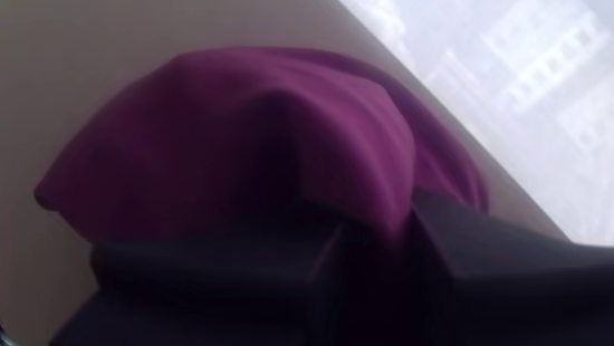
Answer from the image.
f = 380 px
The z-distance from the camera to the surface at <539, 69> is 468mm.
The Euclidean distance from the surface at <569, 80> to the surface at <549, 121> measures 75mm.
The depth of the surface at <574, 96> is 450mm.
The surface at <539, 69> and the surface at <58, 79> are 582mm apart.
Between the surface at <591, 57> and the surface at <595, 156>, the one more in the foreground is the surface at <591, 57>.
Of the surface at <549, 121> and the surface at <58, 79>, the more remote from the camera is the surface at <549, 121>.
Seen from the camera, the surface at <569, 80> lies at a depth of 444mm.
